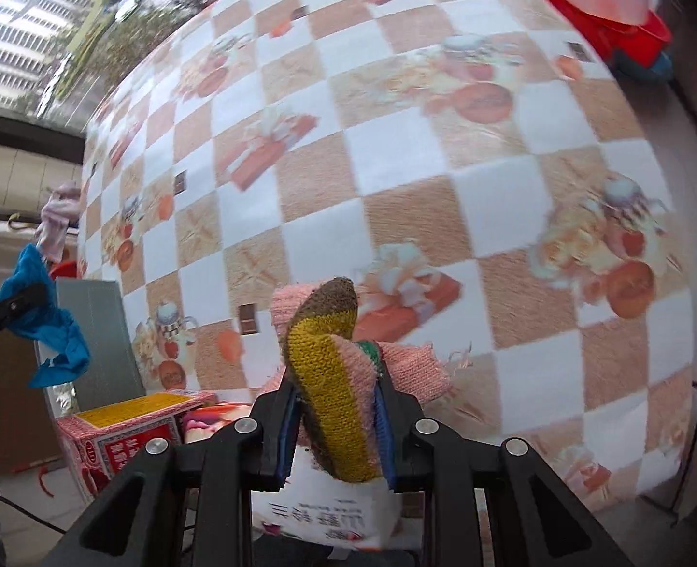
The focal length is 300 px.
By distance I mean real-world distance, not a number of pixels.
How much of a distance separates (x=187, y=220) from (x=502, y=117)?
0.978ft

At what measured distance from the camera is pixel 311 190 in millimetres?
222

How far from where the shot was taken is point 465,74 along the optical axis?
0.601 feet

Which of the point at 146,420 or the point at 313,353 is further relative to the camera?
the point at 146,420

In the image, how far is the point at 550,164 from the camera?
0.537ft

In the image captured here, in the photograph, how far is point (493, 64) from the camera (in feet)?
0.572

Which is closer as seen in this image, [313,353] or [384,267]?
[313,353]

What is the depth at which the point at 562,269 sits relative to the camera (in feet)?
0.530

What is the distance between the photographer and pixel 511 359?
0.563ft

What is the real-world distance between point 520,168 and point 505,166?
1.2 centimetres

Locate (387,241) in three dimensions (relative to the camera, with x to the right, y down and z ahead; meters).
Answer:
(0.027, -0.029, 0.202)

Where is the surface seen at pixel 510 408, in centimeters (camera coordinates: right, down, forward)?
(11.2, 8.4, 16.9)

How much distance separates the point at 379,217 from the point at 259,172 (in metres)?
0.117

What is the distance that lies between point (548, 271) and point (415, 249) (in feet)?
0.308

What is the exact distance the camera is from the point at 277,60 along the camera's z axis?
0.241 m

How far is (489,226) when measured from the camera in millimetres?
180

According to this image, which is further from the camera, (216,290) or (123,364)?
(123,364)

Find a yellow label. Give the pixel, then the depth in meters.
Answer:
(131, 409), 0.186 meters
